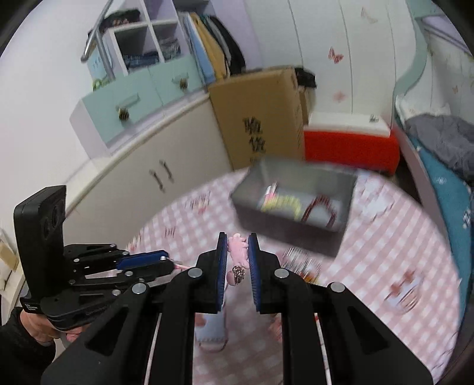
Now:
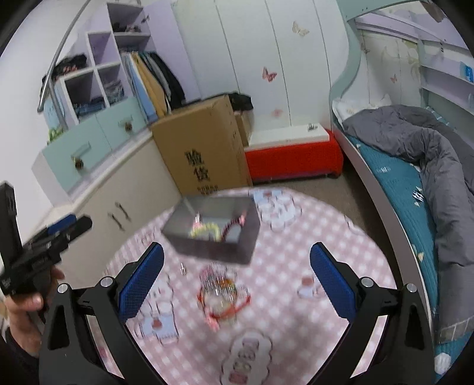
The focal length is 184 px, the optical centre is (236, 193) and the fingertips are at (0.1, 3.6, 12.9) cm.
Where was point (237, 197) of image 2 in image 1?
[325, 171]
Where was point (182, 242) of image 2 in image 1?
[249, 215]
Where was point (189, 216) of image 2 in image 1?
[262, 185]
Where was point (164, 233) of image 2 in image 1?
[232, 200]
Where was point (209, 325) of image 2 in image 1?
[274, 332]
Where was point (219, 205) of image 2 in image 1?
[304, 177]
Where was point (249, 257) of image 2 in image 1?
[337, 249]
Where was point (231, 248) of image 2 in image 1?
[321, 234]
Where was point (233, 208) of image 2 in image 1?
[317, 184]
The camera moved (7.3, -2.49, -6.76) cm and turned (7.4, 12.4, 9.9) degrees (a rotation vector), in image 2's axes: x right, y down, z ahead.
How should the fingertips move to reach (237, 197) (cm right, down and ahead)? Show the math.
Match in image 1: (325, 171)
Lens distortion: too large to triangulate
Depth ≈ 30.3 cm
Right of the camera = (x - centre x) × depth / focal length = (237 - 236) × 30.3 / 184 = 0.2 cm
Down from the camera = (y - centre y) × depth / focal length = (197 - 193) × 30.3 / 184 = 0.7 cm
Offset = (right, down, depth) - fingertips = (0.2, 0.7, 30.3) - (0.1, 3.6, 12.9) = (0.1, -2.9, 17.4) cm
Between the fingers? no
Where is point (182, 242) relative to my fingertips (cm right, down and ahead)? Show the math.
Match in image 1: (249, 215)
Lens distortion: too large to triangulate
Depth ≈ 27.5 cm
Right of the camera ≈ -8.6 cm
Down from the camera ≈ 7.8 cm
Offset = (right, down, depth) - fingertips = (-8.6, 7.8, 27.5) - (0.1, 3.6, 12.9) = (-8.7, 4.2, 14.6) cm
Between the fingers? no
